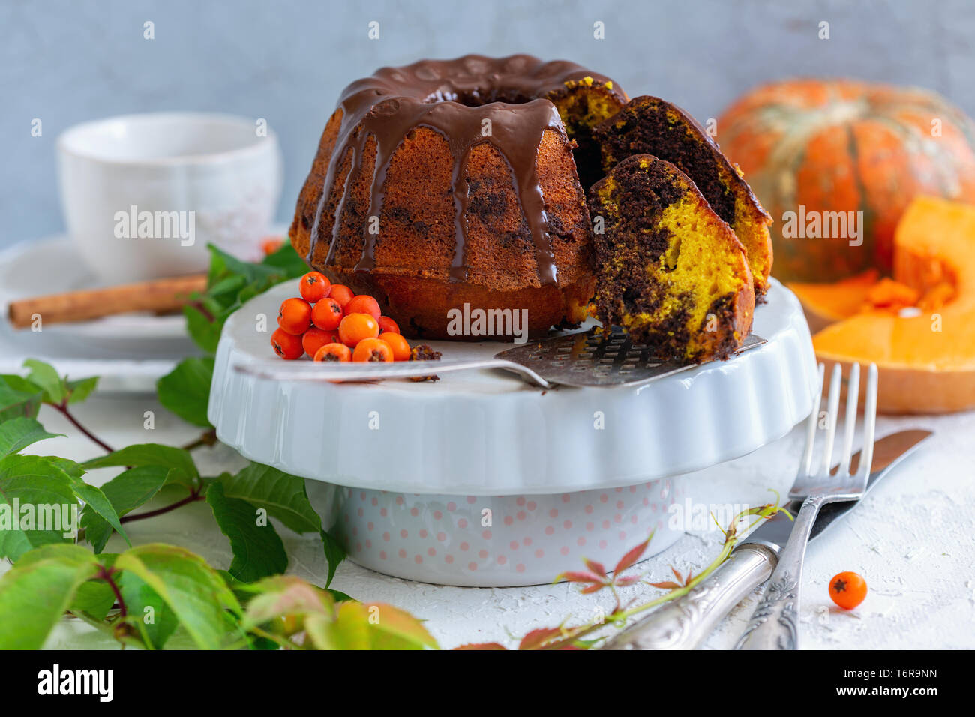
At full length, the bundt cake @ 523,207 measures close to 19 cm.
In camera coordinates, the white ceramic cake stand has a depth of 55 cm.
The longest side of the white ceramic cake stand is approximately 23 cm.
